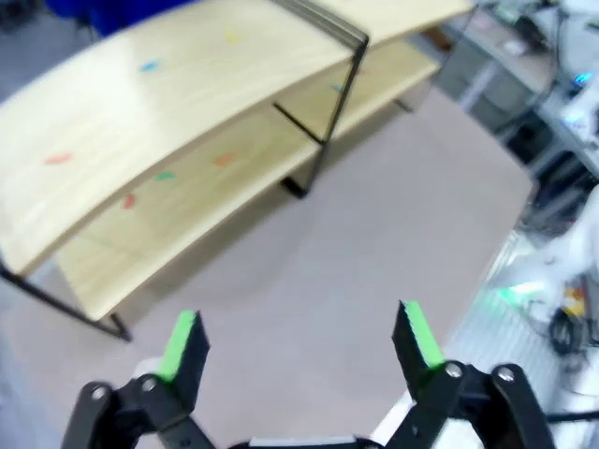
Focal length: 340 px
- real distance the spot at pixel (372,44) to the spot at pixel (449,81): 233.0 centimetres
- the spot at pixel (449,81) observed depth: 223.8 centimetres
- measured distance the spot at pixel (239,360) to the spot at pixel (477,392): 47.6 centimetres
- estimated depth of the spot at pixel (372,44): 36.3 centimetres
- the spot at pixel (93,271) range from camera: 36.6 centimetres
- the spot at pixel (477,392) distance from lens: 8.7 centimetres
